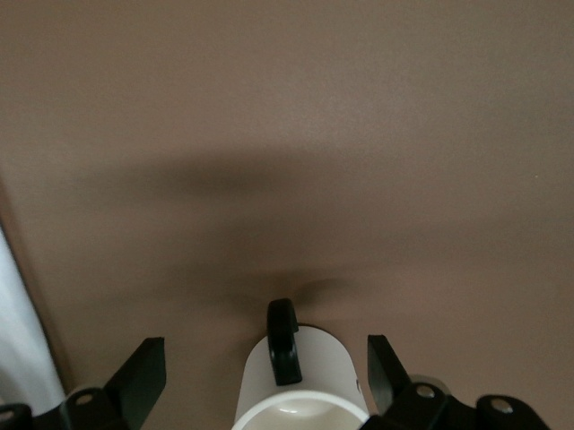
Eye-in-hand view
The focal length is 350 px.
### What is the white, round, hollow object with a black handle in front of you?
A mug

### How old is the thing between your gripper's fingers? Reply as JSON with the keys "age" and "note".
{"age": null, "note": "I can't tell its age from a photo."}

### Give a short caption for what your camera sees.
White mug between gripper fingers

### State how much farther from the camera point x=224, y=186 is than the white mug @ x=304, y=381.
43 mm

